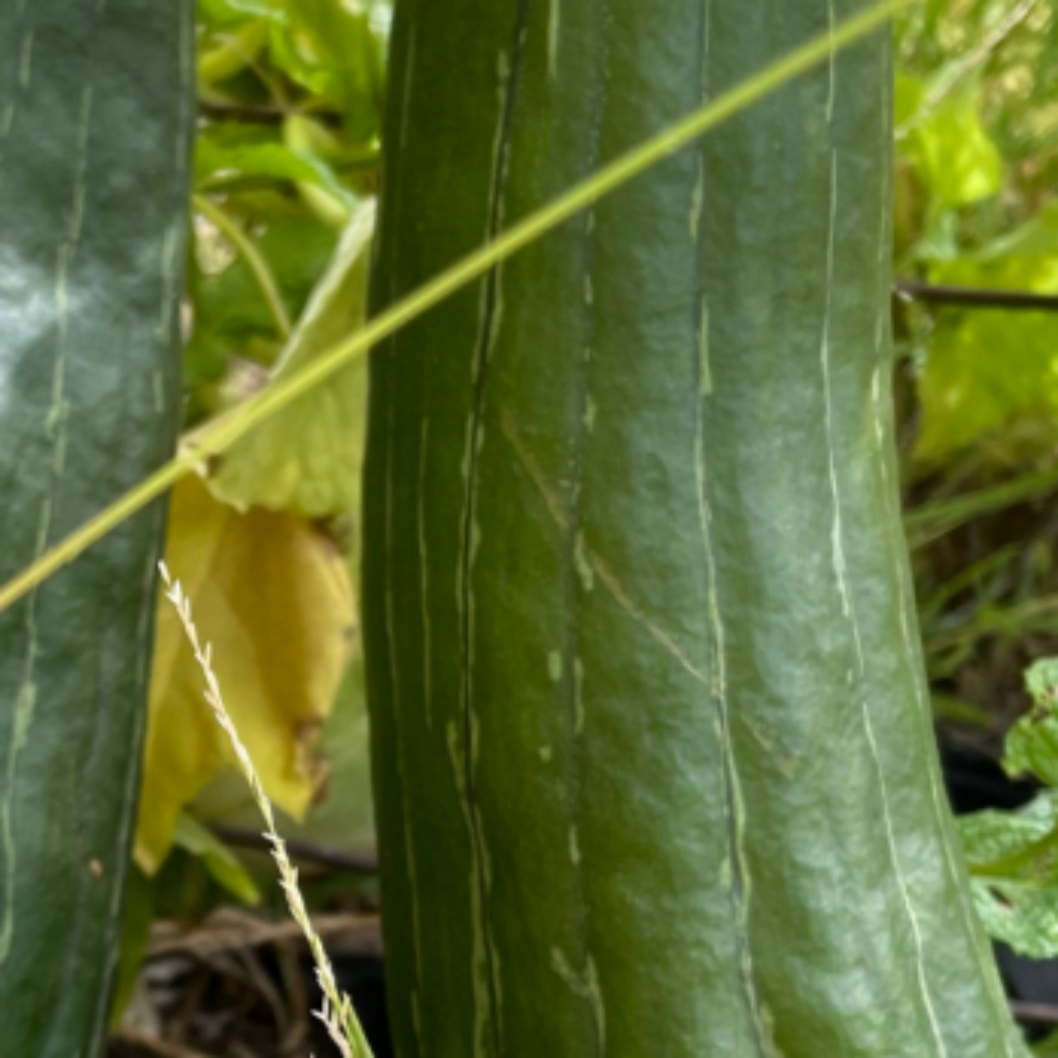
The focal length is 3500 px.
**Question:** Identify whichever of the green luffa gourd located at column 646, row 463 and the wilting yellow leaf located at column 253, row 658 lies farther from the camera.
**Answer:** The wilting yellow leaf.

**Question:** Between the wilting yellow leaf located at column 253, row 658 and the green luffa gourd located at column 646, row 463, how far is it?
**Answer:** 18.2 cm.

